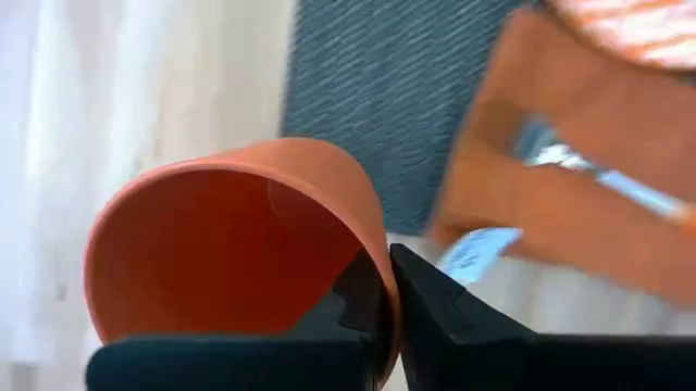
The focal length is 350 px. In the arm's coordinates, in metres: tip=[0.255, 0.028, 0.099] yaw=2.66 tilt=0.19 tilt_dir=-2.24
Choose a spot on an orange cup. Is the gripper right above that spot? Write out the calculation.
Orange cup: at (218, 250)
Going straight down, the gripper lands at: (361, 200)
Offset right in the picture ≈ -0.059 m
Offset up in the picture ≈ -0.004 m
Picture right, in the arm's axes = (cos(yaw), sin(yaw)) = (cos(2.66), sin(2.66)) = (-0.886, 0.463)
Picture up, in the arm's axes = (-sin(yaw), cos(yaw)) = (-0.463, -0.886)
Move = offset right * picture right + offset up * picture up = -0.059 * (-0.886, 0.463) + (-0.004) * (-0.463, -0.886) = (0.054, -0.024) m
Goal = tip + move = (0.255, 0.028) + (0.054, -0.024) = (0.309, 0.004) m
Length of the move = sqrt(0.054^2 + (-0.024)^2) = 0.059 m
Lined up (within 0.02 m)? 0.059 >= 0.02, so no
